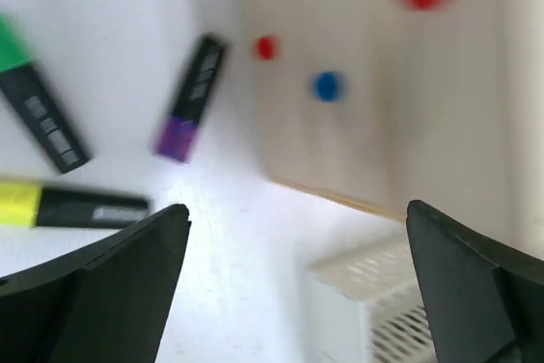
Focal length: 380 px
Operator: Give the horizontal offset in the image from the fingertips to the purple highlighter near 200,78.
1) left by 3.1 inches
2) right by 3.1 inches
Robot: 1)
